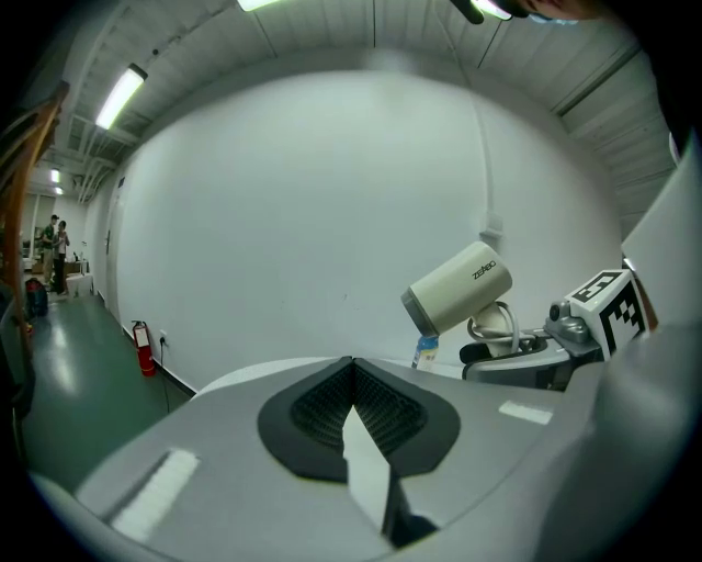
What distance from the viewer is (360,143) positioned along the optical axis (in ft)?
1.934

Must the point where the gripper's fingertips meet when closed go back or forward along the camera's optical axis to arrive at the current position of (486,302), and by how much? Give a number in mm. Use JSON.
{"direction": "forward", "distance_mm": 38}

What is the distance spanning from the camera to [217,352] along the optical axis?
0.708 m

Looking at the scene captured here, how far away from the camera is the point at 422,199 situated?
22.85 inches

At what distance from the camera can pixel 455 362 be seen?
597 mm

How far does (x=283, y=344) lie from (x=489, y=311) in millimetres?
724

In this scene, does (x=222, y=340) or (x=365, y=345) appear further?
(x=222, y=340)

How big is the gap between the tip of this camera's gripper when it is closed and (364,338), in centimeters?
54.8

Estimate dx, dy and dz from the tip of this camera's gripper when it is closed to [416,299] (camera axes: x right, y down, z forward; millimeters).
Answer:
(62, -32, 61)

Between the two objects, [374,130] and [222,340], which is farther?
[222,340]

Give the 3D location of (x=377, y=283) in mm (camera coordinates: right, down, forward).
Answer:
(98, 17, 612)

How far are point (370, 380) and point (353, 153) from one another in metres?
0.776

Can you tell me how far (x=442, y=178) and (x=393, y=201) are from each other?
242 millimetres

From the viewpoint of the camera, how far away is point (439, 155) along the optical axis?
0.561 metres

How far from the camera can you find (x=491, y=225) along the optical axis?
519mm

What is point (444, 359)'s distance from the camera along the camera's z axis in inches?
23.68

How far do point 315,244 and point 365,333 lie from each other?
1.306 feet

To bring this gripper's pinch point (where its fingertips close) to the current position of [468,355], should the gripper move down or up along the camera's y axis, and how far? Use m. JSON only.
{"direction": "down", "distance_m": 0.041}

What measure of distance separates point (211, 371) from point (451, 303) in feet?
3.962

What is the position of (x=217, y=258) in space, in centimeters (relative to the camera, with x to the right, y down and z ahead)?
(-65.4, -10.1, 67.8)

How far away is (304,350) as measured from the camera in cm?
65.3

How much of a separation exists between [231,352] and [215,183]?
897 millimetres

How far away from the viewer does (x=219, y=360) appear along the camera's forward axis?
27.95 inches

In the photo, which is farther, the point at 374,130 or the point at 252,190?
the point at 252,190

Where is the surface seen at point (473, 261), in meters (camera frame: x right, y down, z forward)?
(0.127, -0.018, 0.150)
